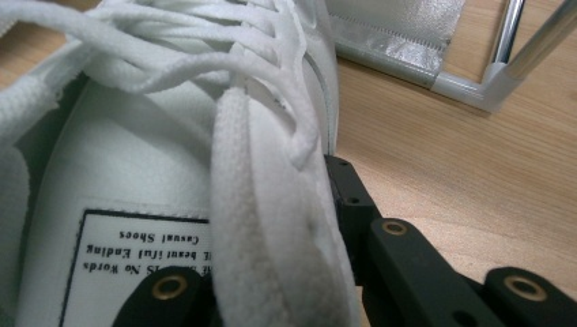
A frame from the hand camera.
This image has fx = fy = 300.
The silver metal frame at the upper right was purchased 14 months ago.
1. Does the surface at x=549, y=49 or the surface at x=123, y=181 sit farther from the camera?
the surface at x=549, y=49
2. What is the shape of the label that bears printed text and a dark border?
The label is rectangular.
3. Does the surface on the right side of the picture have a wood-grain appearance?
Yes, it does.
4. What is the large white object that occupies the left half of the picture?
It is a white shoe with laces.
5. Please estimate how far the spot located at x=135, y=251 lies from the surface at x=324, y=222.
roughly 2.2 inches
6. Which of the surface at x=181, y=105 and the surface at x=324, y=222 is at the front, depth-wise?
the surface at x=324, y=222
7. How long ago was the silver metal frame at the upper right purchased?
The silver metal frame was purchased 14 months ago.
